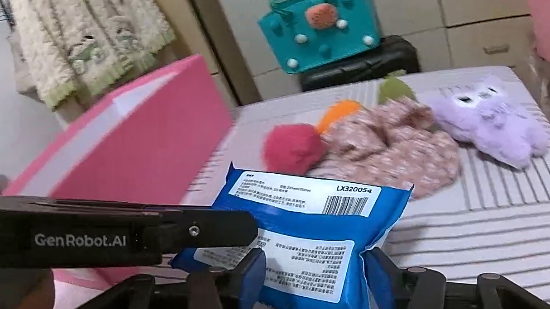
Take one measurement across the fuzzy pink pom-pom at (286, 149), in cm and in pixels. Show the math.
Real size ~ 5.5 cm
Edges: (262, 149), (325, 149)
Apparent size = 325 - 262 = 63 px
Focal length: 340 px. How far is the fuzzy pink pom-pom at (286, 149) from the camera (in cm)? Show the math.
Distance = focal length * real size / apparent size = 340 * 5.5 / 63 = 29.7 cm
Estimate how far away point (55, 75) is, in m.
0.722
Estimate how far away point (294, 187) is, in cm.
17.8
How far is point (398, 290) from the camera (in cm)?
9.8
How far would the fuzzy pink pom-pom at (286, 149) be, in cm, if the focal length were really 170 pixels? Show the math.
Distance = focal length * real size / apparent size = 170 * 5.5 / 63 = 14.8 cm
